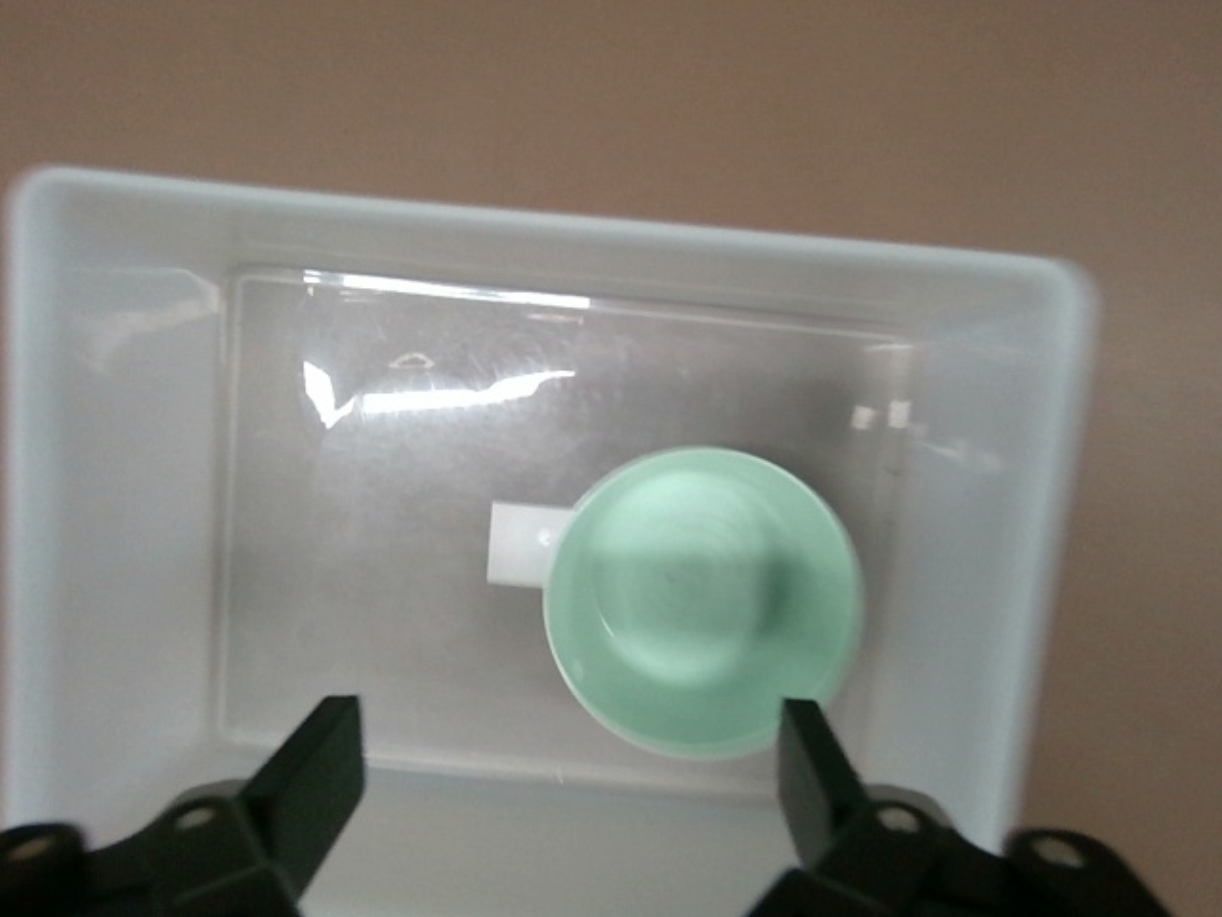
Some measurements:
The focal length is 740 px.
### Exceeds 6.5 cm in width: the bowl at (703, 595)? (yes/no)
Yes.

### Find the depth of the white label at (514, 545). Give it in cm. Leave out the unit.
32.6

